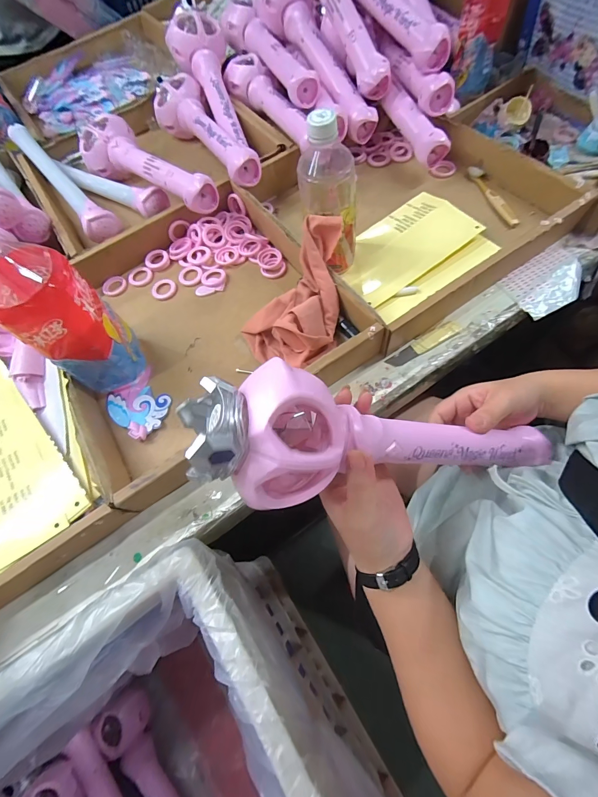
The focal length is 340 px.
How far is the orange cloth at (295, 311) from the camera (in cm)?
42.6
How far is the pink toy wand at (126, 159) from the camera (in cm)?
56.3
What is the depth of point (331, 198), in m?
0.389
